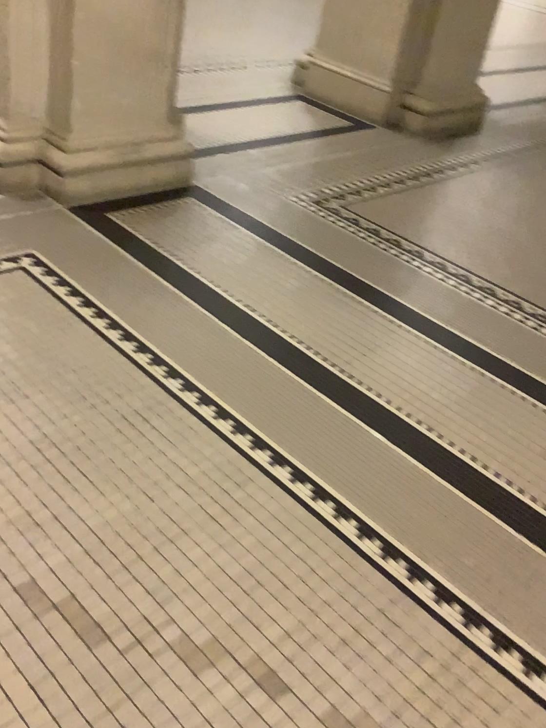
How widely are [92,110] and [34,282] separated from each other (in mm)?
942

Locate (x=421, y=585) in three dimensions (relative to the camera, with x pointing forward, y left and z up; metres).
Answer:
(1.87, -0.35, -0.53)

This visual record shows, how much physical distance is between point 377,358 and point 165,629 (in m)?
1.33

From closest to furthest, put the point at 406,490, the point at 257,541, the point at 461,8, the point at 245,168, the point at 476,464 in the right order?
the point at 257,541, the point at 406,490, the point at 476,464, the point at 245,168, the point at 461,8

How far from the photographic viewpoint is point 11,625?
1.58 meters

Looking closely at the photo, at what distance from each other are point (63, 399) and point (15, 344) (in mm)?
312

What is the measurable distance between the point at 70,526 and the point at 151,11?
2.31 meters

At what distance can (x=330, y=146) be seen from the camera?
456 centimetres

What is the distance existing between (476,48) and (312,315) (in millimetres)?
2984

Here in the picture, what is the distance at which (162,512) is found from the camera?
1917 mm

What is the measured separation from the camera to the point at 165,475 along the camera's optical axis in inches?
79.8

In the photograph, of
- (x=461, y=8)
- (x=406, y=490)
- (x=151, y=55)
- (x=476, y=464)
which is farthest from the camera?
(x=461, y=8)

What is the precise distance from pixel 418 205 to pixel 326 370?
68.9 inches

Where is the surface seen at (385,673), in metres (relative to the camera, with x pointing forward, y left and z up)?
(1.66, -0.24, -0.65)

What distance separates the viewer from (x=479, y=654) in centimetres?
173

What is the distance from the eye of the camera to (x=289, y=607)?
1750 mm

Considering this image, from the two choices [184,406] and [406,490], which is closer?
[406,490]

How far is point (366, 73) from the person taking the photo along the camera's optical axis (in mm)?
4972

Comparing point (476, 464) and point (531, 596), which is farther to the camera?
point (476, 464)

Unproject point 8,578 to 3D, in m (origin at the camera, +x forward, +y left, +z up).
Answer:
(1.67, 0.57, -0.46)

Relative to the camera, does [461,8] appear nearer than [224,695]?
No

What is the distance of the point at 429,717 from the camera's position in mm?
1588

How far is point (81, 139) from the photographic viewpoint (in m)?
3.26
